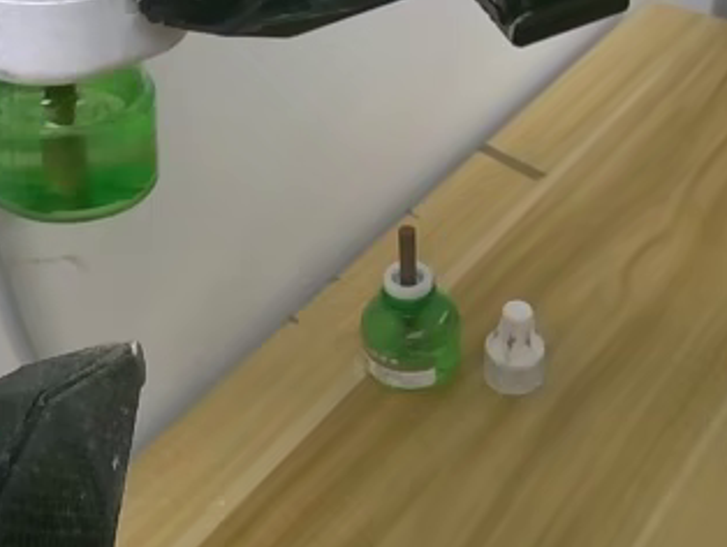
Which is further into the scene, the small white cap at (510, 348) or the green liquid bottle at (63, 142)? small white cap
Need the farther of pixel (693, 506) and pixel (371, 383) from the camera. pixel (371, 383)
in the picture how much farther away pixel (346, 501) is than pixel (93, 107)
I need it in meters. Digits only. 0.170
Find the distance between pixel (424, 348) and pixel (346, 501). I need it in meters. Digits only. 0.076
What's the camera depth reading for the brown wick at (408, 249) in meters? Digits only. 0.389
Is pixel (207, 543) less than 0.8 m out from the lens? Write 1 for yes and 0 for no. 1
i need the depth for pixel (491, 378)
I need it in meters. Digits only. 0.406
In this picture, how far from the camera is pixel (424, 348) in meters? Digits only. 0.403
